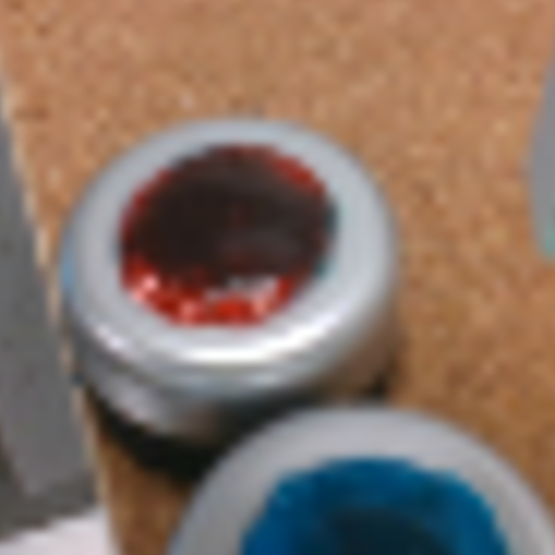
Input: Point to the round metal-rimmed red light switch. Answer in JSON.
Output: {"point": [235, 271]}
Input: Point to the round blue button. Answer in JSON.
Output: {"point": [380, 548]}
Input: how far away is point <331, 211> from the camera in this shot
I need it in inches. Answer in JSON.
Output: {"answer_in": 9.3}
